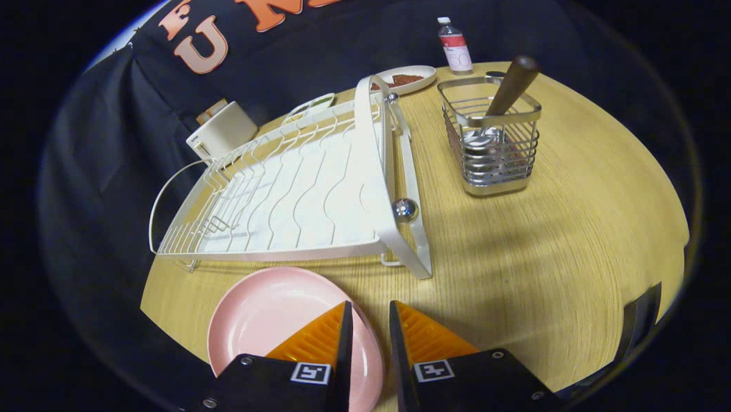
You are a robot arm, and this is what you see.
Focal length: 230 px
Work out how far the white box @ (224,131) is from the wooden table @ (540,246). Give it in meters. 0.688 m
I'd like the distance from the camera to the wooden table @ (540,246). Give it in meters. 0.143 m
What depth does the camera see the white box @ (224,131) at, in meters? 0.498 m
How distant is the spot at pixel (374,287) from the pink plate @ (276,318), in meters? 0.105 m
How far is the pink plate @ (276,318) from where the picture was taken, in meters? 0.184 m
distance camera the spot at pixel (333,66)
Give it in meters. 0.574 m
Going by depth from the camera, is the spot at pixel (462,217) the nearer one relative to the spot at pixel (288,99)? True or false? true
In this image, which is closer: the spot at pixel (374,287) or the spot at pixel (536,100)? the spot at pixel (374,287)
